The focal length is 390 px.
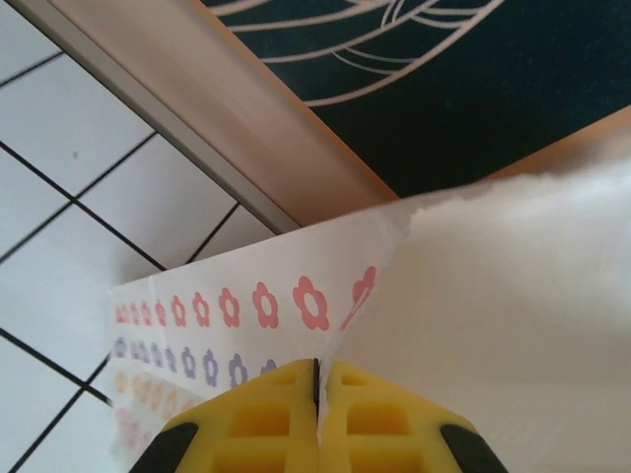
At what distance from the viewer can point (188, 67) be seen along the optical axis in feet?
1.11

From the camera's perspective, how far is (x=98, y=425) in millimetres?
270

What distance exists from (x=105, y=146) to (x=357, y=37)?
0.747 feet

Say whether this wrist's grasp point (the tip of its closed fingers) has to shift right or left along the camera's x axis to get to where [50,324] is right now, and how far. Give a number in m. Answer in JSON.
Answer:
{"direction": "left", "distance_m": 0.188}

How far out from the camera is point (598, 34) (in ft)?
0.66

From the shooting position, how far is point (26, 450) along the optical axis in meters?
0.25

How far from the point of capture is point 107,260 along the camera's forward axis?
306 millimetres

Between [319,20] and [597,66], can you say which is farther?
[319,20]

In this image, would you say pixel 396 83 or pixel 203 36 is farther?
pixel 203 36

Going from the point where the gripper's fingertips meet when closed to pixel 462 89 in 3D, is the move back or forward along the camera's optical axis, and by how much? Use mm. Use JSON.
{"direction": "forward", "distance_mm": 156}

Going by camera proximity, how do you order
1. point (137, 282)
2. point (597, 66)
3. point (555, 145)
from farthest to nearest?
point (137, 282) → point (555, 145) → point (597, 66)

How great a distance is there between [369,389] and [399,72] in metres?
0.24

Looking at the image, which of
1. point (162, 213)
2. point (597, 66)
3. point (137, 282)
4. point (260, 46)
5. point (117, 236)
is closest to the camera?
point (597, 66)

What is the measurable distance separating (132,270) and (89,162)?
0.10 m

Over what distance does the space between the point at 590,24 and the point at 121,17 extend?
34.5 centimetres

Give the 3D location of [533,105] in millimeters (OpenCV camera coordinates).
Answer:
(135, -82, 237)

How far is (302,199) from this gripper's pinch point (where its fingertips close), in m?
0.31

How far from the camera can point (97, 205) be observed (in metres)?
0.31

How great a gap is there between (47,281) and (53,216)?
5.1cm

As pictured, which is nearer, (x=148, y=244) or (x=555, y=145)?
(x=555, y=145)

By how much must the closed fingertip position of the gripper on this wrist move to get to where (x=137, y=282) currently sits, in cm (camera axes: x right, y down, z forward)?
(-12.6, -0.3, 18.0)

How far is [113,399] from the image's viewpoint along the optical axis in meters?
0.28

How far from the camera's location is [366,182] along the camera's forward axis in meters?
0.34

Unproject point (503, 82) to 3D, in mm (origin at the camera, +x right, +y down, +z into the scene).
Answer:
(115, -95, 235)

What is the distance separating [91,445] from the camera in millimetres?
265

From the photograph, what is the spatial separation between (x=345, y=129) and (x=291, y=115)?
0.05m

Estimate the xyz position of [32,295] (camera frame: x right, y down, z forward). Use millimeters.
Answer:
(-200, 40, 274)
